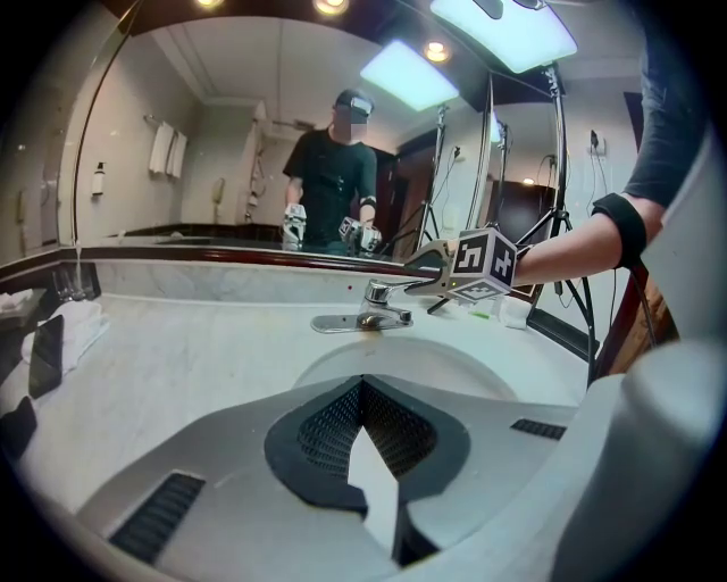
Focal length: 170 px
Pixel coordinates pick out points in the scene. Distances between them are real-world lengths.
Input: How distant is the point at (x=334, y=136) from the point at (x=326, y=179)?
Output: ~10.6 inches
Input: How far from the camera would you say the point at (x=503, y=229) is?
Output: ~28.2 inches
Input: How far is the point at (x=233, y=199) away from the point at (x=469, y=194)?
Output: ~74.5 inches
Input: the depth at the point at (x=469, y=194)?
Output: ~33.4 inches
Input: Please determine whether the point at (x=228, y=406) is closer to the camera than the point at (x=326, y=179). (Y/N)
Output: Y
